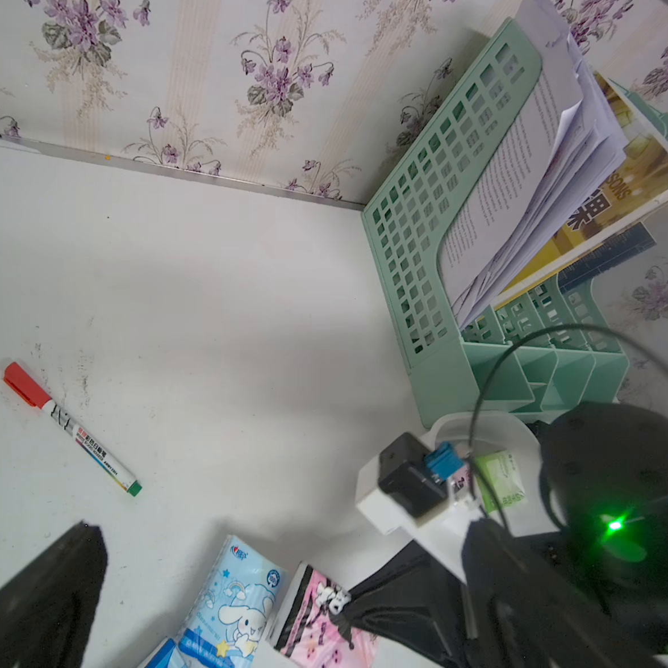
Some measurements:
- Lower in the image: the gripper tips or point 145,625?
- In the image, point 145,625 appears lower than the gripper tips.
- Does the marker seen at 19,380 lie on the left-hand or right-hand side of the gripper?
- Easy: left.
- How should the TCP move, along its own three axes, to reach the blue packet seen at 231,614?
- Move the gripper 40 millimetres left, 213 millimetres down and 95 millimetres forward.
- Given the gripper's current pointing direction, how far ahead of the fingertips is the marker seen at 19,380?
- It's 193 millimetres.
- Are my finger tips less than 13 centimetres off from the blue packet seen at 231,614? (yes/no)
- No.
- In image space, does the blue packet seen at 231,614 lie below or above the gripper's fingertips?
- The blue packet seen at 231,614 appears below the gripper's fingertips in the 2D image.
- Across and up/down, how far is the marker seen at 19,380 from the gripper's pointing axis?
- To center the marker seen at 19,380 on the tool axis, the gripper moves 216 millimetres left and 90 millimetres down.
